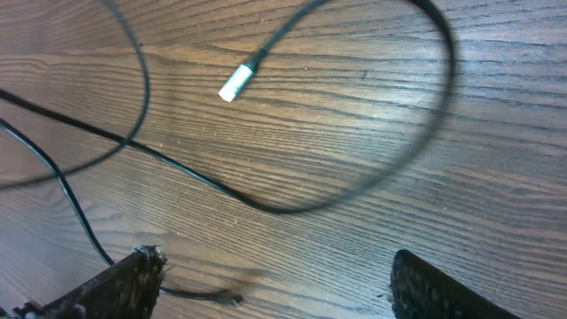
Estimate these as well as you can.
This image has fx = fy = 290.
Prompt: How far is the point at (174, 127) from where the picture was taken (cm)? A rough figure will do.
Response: It's 24 centimeters away.

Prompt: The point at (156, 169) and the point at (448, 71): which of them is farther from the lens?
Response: It's the point at (156, 169).

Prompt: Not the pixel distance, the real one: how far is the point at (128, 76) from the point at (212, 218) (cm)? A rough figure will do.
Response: Close to 15 centimeters.

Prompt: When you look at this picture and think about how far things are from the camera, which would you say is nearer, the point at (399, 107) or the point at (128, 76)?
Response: Should be the point at (399, 107).

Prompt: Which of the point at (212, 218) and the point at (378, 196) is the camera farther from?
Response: The point at (212, 218) is deeper.

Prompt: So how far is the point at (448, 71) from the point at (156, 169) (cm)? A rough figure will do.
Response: The distance is about 24 centimeters.

